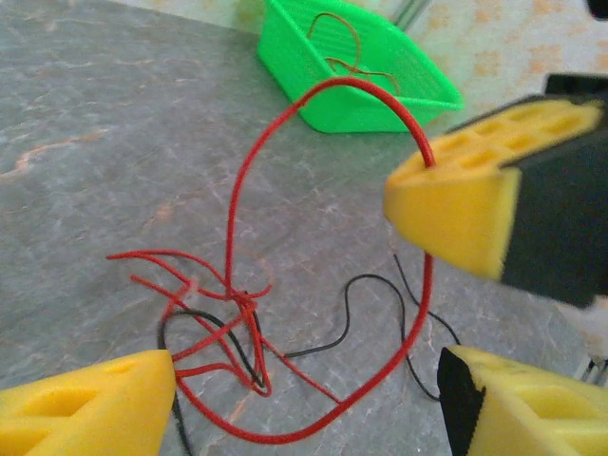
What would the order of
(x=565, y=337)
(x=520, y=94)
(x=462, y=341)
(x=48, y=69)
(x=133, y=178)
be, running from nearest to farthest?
(x=133, y=178)
(x=48, y=69)
(x=462, y=341)
(x=565, y=337)
(x=520, y=94)

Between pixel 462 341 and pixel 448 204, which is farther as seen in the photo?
pixel 462 341

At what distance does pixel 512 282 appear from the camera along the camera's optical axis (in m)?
0.109

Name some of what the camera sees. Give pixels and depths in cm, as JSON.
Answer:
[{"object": "small knot", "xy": [242, 304], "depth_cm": 32.0}]

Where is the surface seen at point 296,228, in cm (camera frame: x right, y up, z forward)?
(-0.3, 0.0, 41.0)

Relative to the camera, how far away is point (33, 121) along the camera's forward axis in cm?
32.3

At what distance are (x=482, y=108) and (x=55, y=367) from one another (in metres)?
0.758

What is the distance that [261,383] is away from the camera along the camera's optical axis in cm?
28.8

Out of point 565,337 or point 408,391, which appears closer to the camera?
point 408,391

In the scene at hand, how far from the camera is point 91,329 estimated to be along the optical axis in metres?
0.252

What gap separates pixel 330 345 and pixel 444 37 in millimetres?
681

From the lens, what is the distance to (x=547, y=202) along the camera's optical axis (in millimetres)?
98

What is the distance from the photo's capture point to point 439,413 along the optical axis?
358 mm

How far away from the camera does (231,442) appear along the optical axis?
0.254 m

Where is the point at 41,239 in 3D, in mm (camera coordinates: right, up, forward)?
(-188, -8, 269)

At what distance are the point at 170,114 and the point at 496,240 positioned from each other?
0.393m

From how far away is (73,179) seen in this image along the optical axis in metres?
0.311

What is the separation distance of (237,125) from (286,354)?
0.935ft
